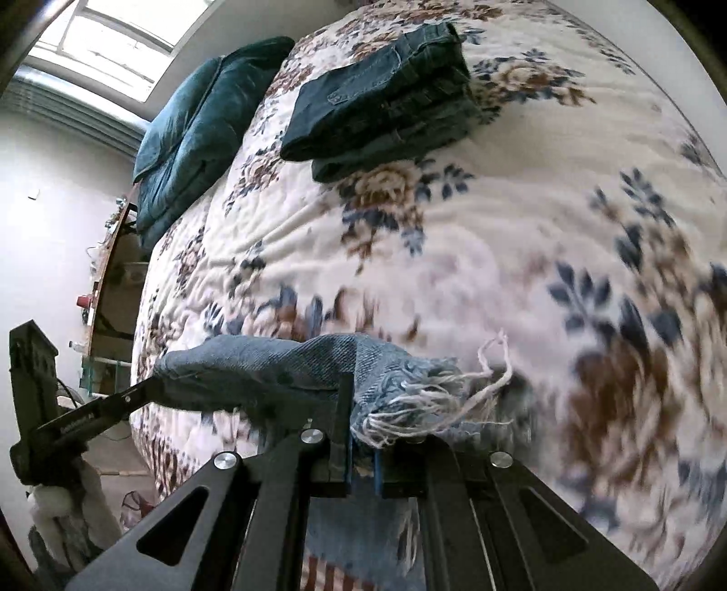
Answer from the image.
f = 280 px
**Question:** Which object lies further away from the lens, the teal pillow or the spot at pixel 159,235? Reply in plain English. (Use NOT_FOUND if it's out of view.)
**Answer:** Probably the spot at pixel 159,235.

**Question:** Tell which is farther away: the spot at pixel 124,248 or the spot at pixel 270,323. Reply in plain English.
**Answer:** The spot at pixel 124,248 is the more distant one.

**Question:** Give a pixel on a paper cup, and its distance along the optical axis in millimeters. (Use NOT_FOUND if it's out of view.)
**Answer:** NOT_FOUND

